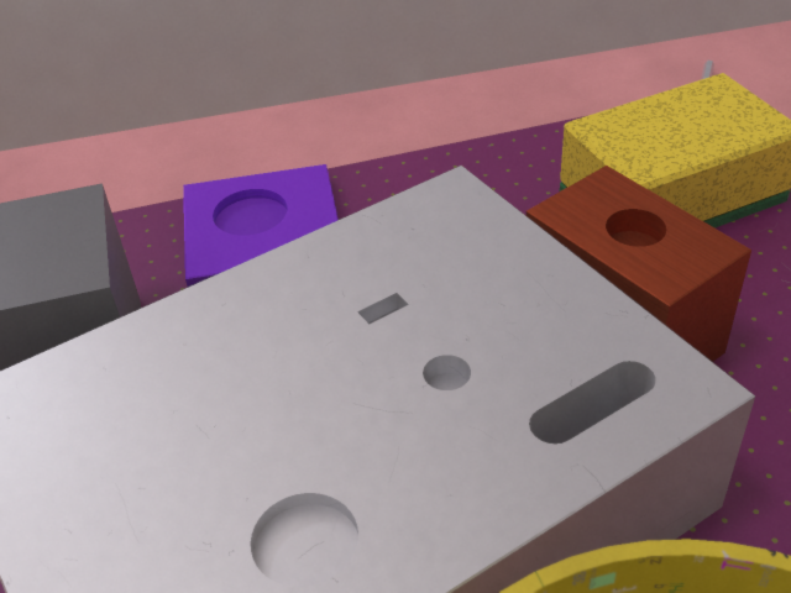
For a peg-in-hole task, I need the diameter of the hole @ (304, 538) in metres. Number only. 0.028
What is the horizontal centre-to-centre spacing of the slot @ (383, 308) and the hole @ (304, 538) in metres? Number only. 0.088
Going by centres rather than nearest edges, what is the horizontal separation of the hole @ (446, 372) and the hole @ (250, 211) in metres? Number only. 0.166
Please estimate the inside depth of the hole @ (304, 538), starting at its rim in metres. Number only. 0.005
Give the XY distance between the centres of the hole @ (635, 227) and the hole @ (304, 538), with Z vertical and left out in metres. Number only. 0.167
